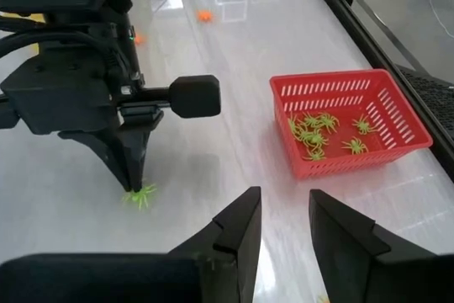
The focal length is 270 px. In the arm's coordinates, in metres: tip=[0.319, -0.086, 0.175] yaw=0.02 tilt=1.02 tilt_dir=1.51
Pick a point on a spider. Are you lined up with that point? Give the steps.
Spider: pixel (141, 198)
Spot straight below the gripper: (253, 285)
Error right in the picture ≈ -0.113 m
Error up in the picture ≈ 0.074 m
Picture right, in the arm's axes = (cos(yaw), sin(yaw)) = (cos(0.02), sin(0.02)) = (1.000, 0.020)
Picture up, in the arm's axes = (-sin(yaw), cos(yaw)) = (-0.020, 1.000)
Move = error right × picture right + error up × picture up = -0.113 × (1.000, 0.020) + 0.074 × (-0.020, 1.000) = (-0.114, 0.072) m
New position = tip + move = (0.319, -0.086) + (-0.114, 0.072) = (0.205, -0.014) m
Length of the move = √((-0.114)² + 0.072²) = 0.135 m
Lined up (within 0.02 m)? 0.135 ≥ 0.02, so no
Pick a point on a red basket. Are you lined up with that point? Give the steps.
Red basket: pixel (351, 118)
Spot straight below the gripper: (253, 285)
Error right in the picture ≈ 0.121 m
Error up in the picture ≈ 0.200 m
Picture right, in the arm's axes = (cos(yaw), sin(yaw)) = (cos(0.02), sin(0.02)) = (1.000, 0.020)
Picture up, in the arm's axes = (-sin(yaw), cos(yaw)) = (-0.020, 1.000)
Move = error right × picture right + error up × picture up = 0.121 × (1.000, 0.020) + 0.200 × (-0.020, 1.000) = (0.117, 0.202) m
New position = tip + move = (0.319, -0.086) + (0.117, 0.202) = (0.436, 0.116) m
Length of the move = √(0.117² + 0.202²) = 0.233 m
Lined up (within 0.02 m)? 0.233 ≥ 0.02, so no
